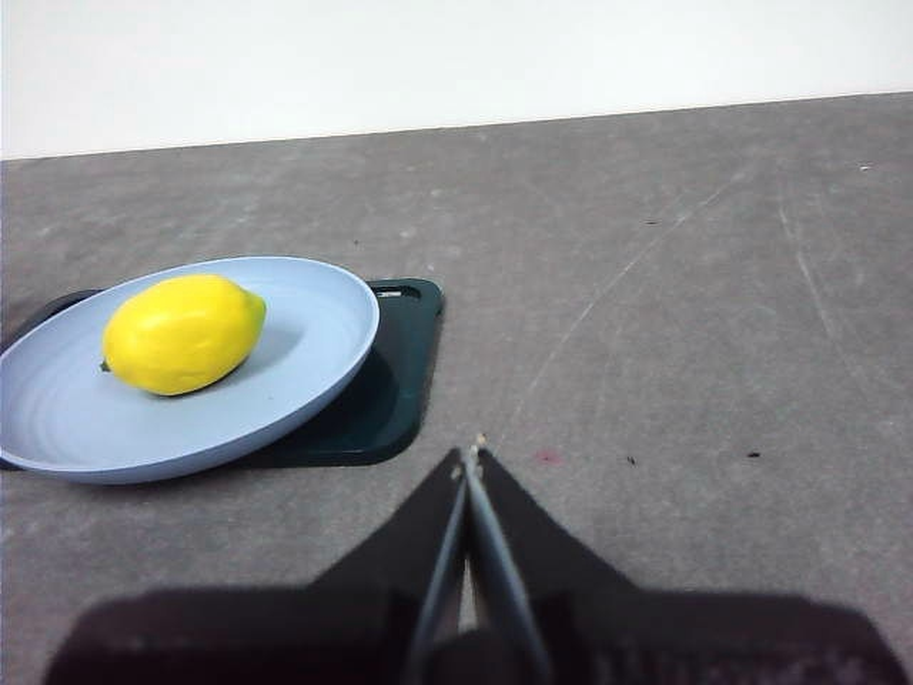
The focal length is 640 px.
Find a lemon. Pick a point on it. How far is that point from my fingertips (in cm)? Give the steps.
Where the fingertips would meet: at (472, 495), depth ~ 12.3 cm
Lemon: at (189, 328), depth ~ 31.2 cm
Ahead = object depth - fingertip depth = 31.2 - 12.3 = 18.9 cm
Right of the fingertips ~ -13.6 cm
Down from the fingertips ~ -3.5 cm
Straight-line distance = sqrt(ahead**2 + right**2 + down**2) = sqrt(18.9**2 + (-13.6)**2 + (-3.5)**2) = 23.5 cm
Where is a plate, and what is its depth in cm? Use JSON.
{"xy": [74, 424], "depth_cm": 31.9}
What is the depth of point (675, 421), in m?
0.303
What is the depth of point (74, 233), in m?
0.564
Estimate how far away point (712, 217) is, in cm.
47.9
